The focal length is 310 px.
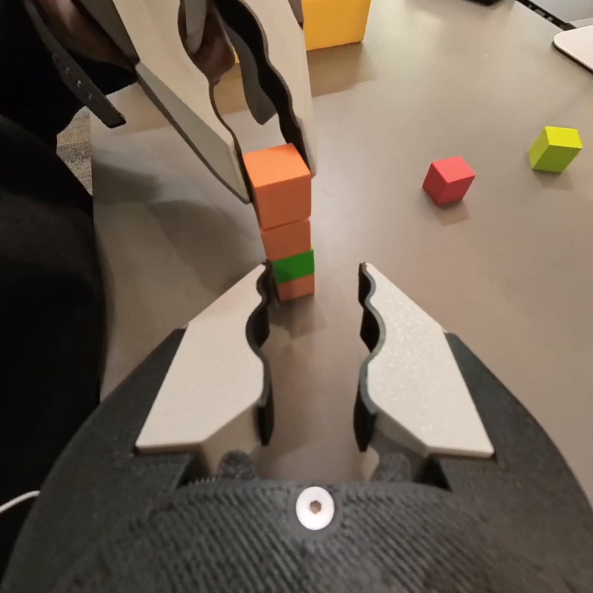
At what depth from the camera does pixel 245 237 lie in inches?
9.85

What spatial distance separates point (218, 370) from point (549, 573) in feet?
0.230

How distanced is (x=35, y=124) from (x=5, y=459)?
9.83 inches

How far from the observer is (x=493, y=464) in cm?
5.8

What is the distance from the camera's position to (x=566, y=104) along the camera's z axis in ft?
0.996

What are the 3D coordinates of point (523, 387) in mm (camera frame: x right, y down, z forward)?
(139, 56, 181)

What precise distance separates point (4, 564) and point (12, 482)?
0.032 metres

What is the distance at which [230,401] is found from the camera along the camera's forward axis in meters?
0.073

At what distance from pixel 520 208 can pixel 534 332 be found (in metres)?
0.112

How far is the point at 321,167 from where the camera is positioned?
28.3 centimetres

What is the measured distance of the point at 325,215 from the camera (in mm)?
256

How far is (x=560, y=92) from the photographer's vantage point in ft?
1.029

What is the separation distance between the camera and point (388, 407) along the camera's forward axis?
0.069 metres

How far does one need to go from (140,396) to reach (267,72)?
141 millimetres

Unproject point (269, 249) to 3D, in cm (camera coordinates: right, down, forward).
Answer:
(-1.3, -2.5, 16.5)

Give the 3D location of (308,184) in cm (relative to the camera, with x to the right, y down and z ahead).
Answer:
(0.6, -4.9, 13.6)

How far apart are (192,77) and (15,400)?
0.548 feet

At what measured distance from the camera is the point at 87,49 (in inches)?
7.91
